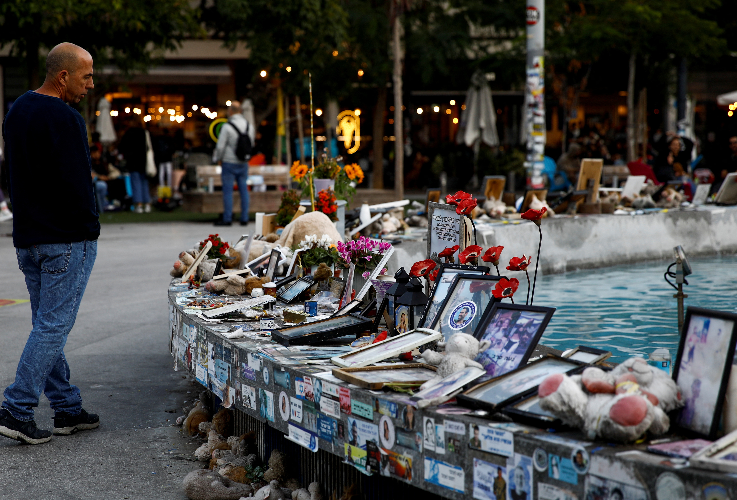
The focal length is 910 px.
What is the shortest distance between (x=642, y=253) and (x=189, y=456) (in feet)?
27.6

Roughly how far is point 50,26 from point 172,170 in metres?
6.73

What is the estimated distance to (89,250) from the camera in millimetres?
4772

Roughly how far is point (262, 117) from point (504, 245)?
15.7 m

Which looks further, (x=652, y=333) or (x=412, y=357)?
(x=652, y=333)

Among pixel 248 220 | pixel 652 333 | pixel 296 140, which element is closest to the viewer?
pixel 652 333

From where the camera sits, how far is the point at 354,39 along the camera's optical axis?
73.4 ft

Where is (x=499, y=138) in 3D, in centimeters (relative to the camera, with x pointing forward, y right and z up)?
(3070, 437, 372)

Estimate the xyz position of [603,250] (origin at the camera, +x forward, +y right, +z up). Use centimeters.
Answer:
(1138, 292, -1)

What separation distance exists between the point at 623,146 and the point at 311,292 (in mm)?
27274

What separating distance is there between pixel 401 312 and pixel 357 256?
104 cm

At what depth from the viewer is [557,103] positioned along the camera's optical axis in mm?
30185

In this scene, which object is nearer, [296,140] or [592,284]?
[592,284]

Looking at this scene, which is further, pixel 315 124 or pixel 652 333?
pixel 315 124

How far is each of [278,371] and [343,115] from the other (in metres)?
9.79

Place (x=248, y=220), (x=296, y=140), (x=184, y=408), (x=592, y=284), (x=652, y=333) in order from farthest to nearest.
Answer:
(x=296, y=140), (x=248, y=220), (x=592, y=284), (x=652, y=333), (x=184, y=408)

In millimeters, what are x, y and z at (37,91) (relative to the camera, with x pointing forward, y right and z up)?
(4672, -1691, 807)

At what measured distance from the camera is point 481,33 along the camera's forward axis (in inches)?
1025

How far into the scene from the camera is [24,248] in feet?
15.2

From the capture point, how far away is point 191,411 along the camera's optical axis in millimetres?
5099

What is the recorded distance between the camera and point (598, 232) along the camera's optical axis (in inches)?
448

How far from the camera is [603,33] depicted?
1914 centimetres

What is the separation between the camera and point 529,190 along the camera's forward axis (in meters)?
12.5
